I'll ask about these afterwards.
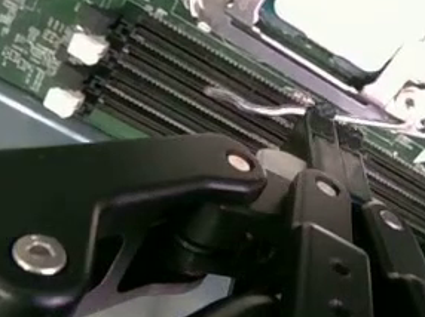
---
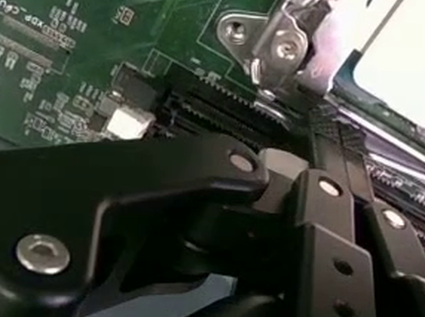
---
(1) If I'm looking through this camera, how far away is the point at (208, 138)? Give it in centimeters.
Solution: Around 11.5 centimetres.
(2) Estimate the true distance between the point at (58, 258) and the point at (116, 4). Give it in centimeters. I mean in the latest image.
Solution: I get 9.1 centimetres.
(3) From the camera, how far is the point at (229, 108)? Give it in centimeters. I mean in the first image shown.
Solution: Maybe 19.9 centimetres.
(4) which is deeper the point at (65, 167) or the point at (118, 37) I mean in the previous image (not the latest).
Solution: That's the point at (118, 37).
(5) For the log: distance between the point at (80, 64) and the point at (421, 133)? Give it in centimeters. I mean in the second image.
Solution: About 9.1 centimetres apart.
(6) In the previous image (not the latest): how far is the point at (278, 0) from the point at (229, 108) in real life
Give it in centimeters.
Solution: About 4.2 centimetres.
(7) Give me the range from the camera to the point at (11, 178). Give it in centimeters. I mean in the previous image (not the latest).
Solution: It's roughly 8.4 centimetres from the lens.
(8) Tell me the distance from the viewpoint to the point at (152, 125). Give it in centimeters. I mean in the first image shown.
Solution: I'd estimate 20.6 centimetres.
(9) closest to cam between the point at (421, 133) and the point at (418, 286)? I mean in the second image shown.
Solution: Going with the point at (418, 286).
